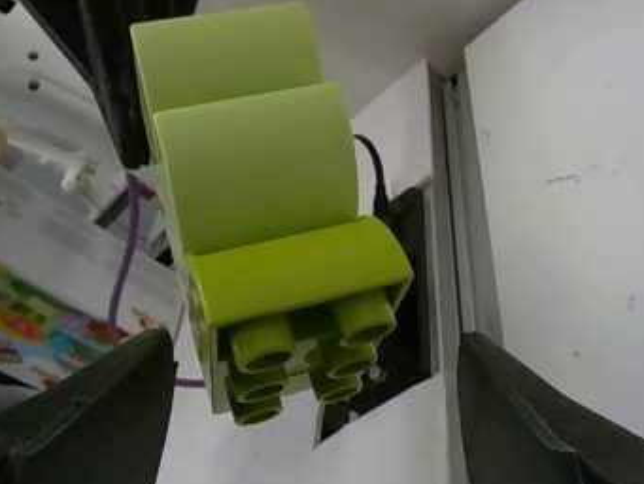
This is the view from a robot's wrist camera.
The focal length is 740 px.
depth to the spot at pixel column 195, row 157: 11 cm
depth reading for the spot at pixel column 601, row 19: 56 cm
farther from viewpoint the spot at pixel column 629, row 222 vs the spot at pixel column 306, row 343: the spot at pixel column 629, row 222
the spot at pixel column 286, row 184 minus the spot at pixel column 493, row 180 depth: -44 cm
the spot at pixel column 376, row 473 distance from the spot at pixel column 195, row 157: 39 cm
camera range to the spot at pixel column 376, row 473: 47 cm
